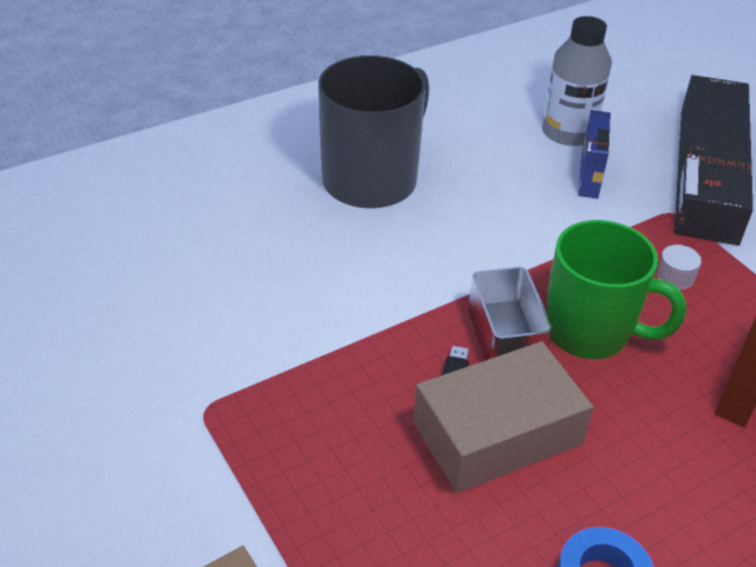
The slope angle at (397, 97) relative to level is 89 degrees.
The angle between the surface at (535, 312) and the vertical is 1 degree.
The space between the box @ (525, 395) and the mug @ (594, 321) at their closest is 3 centimeters.
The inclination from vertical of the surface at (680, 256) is 90 degrees.
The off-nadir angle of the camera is 46 degrees.
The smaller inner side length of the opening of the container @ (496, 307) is 4 centimeters.
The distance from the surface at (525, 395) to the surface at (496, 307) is 13 centimeters.
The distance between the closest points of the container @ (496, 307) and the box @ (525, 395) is 1 centimeter.
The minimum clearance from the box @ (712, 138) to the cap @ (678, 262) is 4 centimeters.
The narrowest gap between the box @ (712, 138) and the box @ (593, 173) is 7 centimeters.
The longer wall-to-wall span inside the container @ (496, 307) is 7 centimeters.
